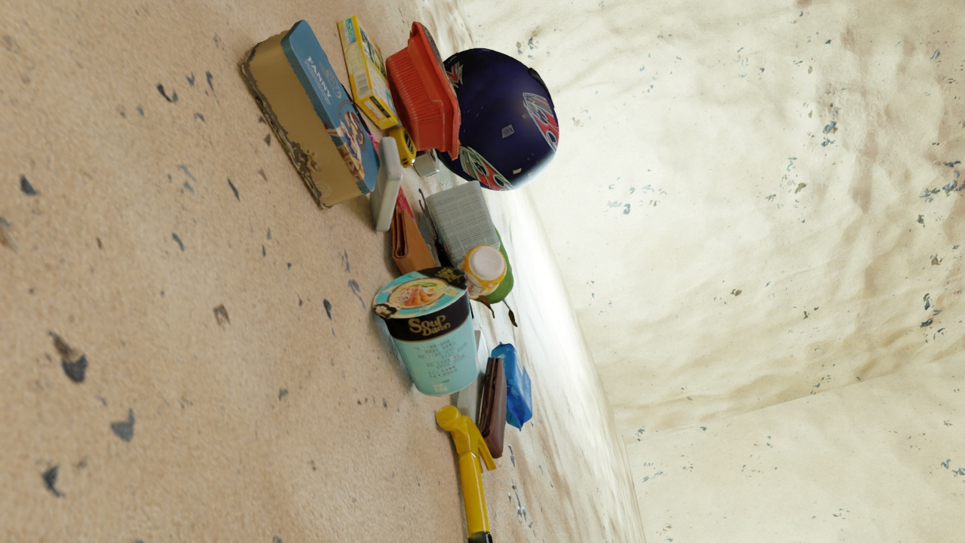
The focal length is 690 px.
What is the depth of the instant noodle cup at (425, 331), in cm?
78.5
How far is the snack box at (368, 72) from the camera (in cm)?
99.0
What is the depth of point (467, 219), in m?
1.02
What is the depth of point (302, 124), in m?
0.66
